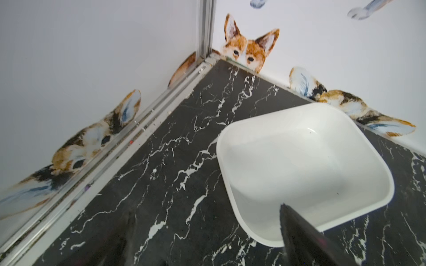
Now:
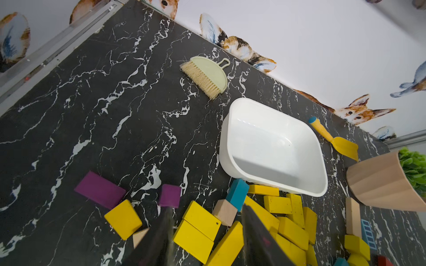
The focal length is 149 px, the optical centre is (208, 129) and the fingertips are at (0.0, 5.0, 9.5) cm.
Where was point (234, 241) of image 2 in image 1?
out of view
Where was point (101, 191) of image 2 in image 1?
out of view
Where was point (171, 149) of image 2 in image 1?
[248, 254]
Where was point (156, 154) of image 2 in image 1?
[229, 259]
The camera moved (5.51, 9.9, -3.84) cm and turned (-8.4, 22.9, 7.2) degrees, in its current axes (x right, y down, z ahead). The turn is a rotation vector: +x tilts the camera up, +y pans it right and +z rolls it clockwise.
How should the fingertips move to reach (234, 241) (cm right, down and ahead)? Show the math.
Match in image 1: out of view, so can't triangulate
Estimated depth: about 24.2 cm
Right of the camera: about 4.2 cm
Down from the camera: about 17.1 cm
From the fingertips = (right, down, depth) - fingertips = (4.2, 17.1, 24.2) - (0.0, 5.0, 9.5) = (4.2, 12.1, 14.7) cm
Is that point where the fingertips would close? no
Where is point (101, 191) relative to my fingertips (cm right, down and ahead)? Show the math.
Match in image 1: out of view, so can't triangulate
Estimated depth: about 21.3 cm
Right of the camera: about -15.3 cm
Down from the camera: about 8.2 cm
From the fingertips = (right, down, depth) - fingertips = (-15.3, 8.2, 21.3) - (0.0, 5.0, 9.5) = (-15.3, 3.2, 11.8) cm
Is that point where the fingertips would close? no
